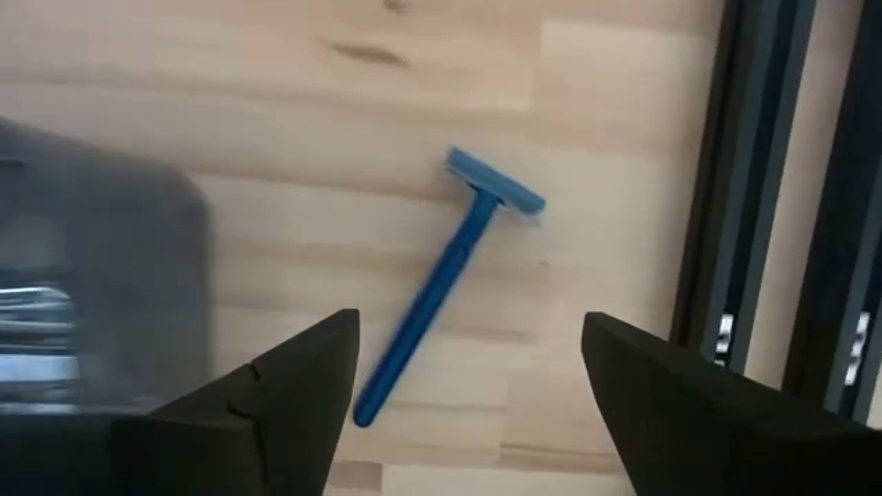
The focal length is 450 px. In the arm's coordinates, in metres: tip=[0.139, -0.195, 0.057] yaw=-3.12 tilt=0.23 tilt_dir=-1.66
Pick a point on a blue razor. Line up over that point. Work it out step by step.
Blue razor: pixel (500, 190)
Where the gripper would land: (460, 276)
Gap right in the picture ~ 0.016 m
Gap up in the picture ~ 0.033 m
Picture right, in the arm's axes = (cos(yaw), sin(yaw)) = (cos(-3.12), sin(-3.12)) = (-1.000, -0.022)
Picture up, in the arm's axes = (-sin(yaw), cos(yaw)) = (0.022, -1.000)
Move = gap right * picture right + gap up * picture up = 0.016 * (-1.000, -0.022) + 0.033 * (0.022, -1.000) = (-0.015, -0.033) m
Target = tip + move = (0.139, -0.195) + (-0.015, -0.033) = (0.124, -0.228) m
Length of the move = sqrt((-0.015)**2 + (-0.033)**2) = 0.036 m
Lined up to begin with (within 0.02 m)? 0.036 >= 0.02, so no
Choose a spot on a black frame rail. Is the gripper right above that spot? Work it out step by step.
Black frame rail: pixel (766, 26)
Where the gripper would land: (460, 276)
Gap right in the picture ~ 0.113 m
Gap up in the picture ~ 0.093 m
Picture right, in the arm's axes = (cos(yaw), sin(yaw)) = (cos(-3.12), sin(-3.12)) = (-1.000, -0.022)
Picture up, in the arm's axes = (-sin(yaw), cos(yaw)) = (0.022, -1.000)
Move = gap right * picture right + gap up * picture up = 0.113 * (-1.000, -0.022) + 0.093 * (0.022, -1.000) = (-0.111, -0.095) m
Target = tip + move = (0.139, -0.195) + (-0.111, -0.095) = (0.028, -0.290) m
Length of the move = sqrt((-0.111)**2 + (-0.095)**2) = 0.146 m
Lined up (within 0.02 m)? 0.146 >= 0.02, so no
